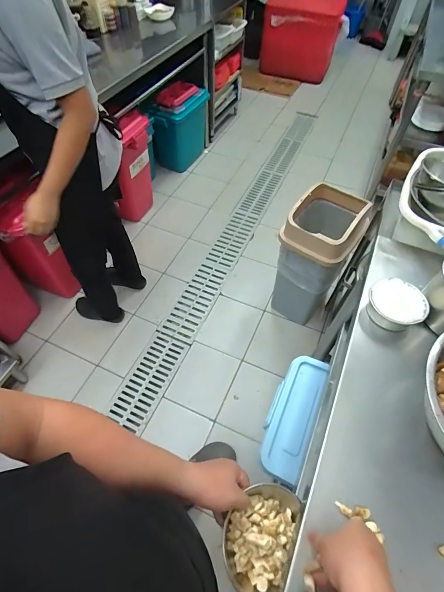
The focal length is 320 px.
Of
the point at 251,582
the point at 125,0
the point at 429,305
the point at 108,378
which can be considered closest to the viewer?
the point at 251,582

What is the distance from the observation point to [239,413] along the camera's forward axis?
4.963 ft

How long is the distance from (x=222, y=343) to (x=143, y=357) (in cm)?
43.1

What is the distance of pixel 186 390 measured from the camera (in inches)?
62.93

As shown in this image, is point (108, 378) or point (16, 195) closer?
point (16, 195)

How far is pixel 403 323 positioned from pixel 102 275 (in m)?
1.567

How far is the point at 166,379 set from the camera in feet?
5.365

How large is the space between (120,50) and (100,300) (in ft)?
5.720

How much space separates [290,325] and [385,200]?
0.817m

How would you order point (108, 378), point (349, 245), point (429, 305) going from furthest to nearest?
point (108, 378), point (349, 245), point (429, 305)

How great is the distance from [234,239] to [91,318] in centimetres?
108.3

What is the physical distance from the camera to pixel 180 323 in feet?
6.031

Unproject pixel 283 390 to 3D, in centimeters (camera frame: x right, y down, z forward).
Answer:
(20.8, 32.2, 108.2)

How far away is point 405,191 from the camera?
90.2 centimetres

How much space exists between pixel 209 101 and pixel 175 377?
212.4 centimetres

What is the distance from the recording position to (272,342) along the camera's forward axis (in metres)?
1.718

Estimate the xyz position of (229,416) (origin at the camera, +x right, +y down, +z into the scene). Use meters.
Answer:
(0.035, 0.571, 1.512)

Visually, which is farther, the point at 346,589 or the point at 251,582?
the point at 251,582

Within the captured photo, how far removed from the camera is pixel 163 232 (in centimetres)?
233.4

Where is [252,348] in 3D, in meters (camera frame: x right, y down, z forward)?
(0.162, 0.285, 1.714)

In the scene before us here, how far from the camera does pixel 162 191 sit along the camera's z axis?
2664 mm

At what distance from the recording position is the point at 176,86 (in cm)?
233.9

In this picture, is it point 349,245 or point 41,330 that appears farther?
point 41,330
